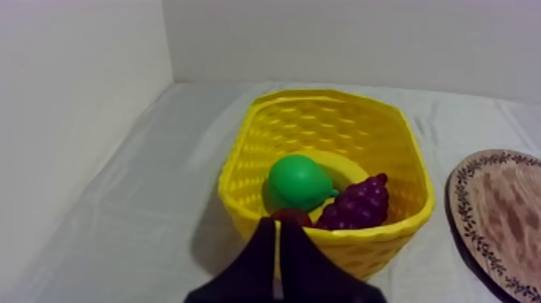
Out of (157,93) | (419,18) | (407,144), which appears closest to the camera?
(407,144)

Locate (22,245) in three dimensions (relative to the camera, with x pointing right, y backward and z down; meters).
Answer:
(-0.324, -0.297, 0.119)

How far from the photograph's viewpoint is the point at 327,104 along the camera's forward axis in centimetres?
39.7

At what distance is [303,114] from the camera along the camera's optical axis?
408mm

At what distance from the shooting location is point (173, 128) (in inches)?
21.94

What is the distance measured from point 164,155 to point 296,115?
0.754 feet

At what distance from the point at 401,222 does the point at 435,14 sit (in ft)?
1.675

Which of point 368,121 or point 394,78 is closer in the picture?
point 368,121

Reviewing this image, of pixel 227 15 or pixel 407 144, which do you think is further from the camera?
pixel 227 15

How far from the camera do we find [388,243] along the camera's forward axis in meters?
0.225

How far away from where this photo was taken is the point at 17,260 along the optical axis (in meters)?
0.284

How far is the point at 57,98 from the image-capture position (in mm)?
363

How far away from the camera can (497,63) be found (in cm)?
53.3

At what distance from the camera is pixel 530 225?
0.953ft

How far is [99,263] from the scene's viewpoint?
1.053 feet

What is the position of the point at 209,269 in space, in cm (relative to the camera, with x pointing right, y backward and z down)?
(-6.5, -31.4, 12.3)

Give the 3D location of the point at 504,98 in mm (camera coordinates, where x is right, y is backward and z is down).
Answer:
(532, -552, -126)

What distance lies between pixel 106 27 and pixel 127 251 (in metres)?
0.371

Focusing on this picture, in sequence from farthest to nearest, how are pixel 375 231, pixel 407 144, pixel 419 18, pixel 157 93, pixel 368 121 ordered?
pixel 157 93 → pixel 419 18 → pixel 368 121 → pixel 407 144 → pixel 375 231

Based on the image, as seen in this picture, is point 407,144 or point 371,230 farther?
point 407,144

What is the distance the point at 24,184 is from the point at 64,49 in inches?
7.88

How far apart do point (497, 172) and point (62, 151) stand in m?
0.646

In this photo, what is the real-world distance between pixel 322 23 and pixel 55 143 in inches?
21.00
